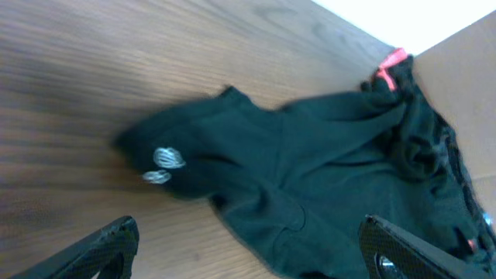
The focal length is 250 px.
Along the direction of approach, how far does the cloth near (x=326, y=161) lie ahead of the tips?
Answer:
175 millimeters.
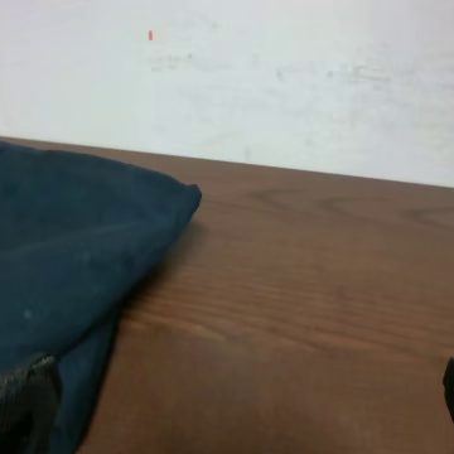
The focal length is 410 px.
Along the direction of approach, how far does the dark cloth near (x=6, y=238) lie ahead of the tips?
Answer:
193 millimeters.
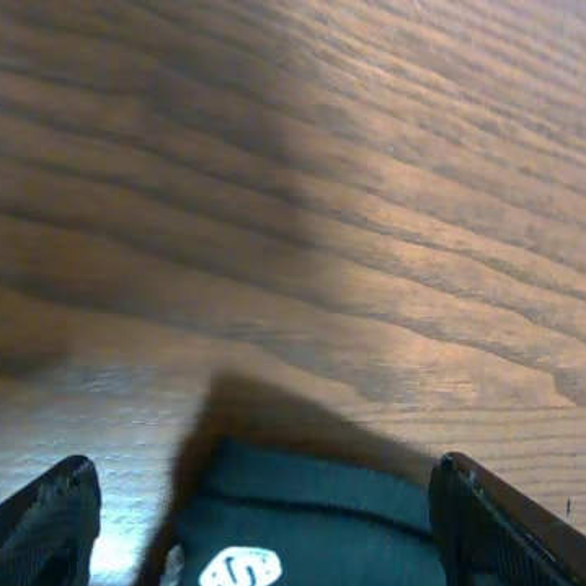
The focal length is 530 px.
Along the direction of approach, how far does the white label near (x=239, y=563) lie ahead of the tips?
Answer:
18 millimeters.
